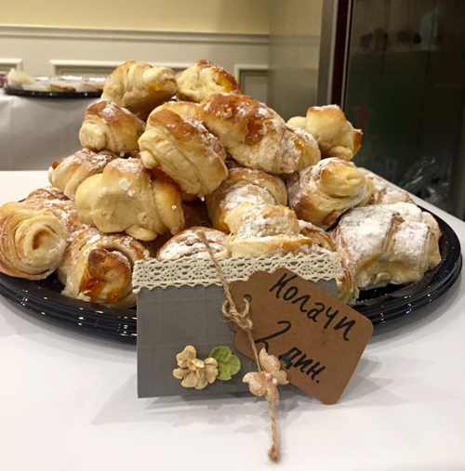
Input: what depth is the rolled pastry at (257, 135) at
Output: 56.1 centimeters.
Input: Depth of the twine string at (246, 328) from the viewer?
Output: 42.8 centimeters.
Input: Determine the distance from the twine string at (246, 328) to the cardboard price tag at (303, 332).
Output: 3.0 centimeters.
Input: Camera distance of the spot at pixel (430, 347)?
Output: 49.8 centimeters.
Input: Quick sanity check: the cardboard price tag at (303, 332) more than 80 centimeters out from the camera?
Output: No.
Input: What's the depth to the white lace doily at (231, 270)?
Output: 43.5 centimeters.
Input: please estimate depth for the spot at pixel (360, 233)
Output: 55.1 centimeters.
